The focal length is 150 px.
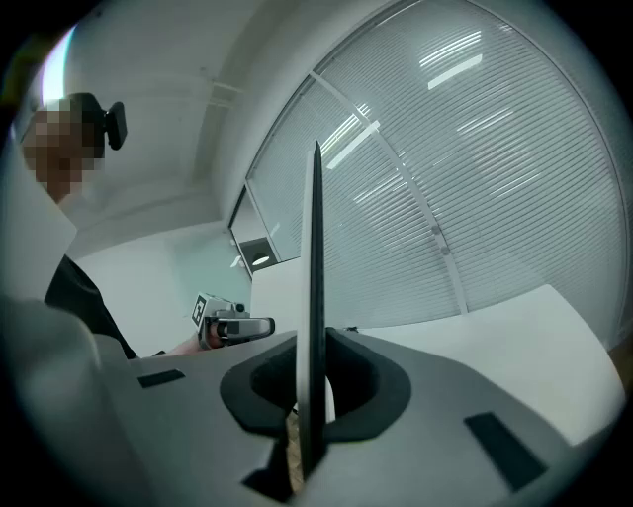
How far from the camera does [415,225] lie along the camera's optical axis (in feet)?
2.16

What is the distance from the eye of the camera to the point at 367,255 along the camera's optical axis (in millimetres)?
862

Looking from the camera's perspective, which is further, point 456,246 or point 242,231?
point 242,231

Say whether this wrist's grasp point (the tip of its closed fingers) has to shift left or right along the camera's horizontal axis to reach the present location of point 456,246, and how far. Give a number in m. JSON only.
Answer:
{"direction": "right", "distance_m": 0.661}

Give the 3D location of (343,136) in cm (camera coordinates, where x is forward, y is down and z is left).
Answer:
(75.6, -70.4, -15.6)

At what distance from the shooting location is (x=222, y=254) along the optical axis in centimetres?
223.3

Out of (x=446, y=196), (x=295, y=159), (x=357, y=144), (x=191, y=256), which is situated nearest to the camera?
(x=446, y=196)

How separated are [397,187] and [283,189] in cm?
92.1

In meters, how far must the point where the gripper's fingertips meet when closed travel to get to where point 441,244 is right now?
0.78

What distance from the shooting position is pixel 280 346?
7.6 centimetres

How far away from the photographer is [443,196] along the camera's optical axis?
546 mm

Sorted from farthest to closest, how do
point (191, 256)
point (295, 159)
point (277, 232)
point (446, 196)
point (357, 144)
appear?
point (191, 256) → point (277, 232) → point (295, 159) → point (357, 144) → point (446, 196)

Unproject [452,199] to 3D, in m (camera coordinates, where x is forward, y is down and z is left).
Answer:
(0.523, -0.246, -0.616)

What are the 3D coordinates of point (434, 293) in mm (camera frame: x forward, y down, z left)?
(656, 212, -616)

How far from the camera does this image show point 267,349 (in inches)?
2.74

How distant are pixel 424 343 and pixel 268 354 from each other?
755 millimetres

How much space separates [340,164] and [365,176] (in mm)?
182

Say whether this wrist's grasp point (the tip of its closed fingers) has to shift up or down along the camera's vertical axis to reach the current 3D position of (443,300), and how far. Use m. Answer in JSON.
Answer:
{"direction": "down", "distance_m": 0.195}

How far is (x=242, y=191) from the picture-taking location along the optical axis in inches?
68.41

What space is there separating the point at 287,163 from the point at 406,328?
1.42 m

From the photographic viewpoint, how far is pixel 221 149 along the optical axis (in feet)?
6.07

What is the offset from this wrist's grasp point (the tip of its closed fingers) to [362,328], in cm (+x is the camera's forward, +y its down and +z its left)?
(88.5, 48.9, -33.1)

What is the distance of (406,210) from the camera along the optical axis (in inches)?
26.38

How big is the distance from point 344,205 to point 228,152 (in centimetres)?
199.7

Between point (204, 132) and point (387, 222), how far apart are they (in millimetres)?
2908

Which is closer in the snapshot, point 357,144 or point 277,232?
point 357,144

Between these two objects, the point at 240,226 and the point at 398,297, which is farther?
the point at 240,226
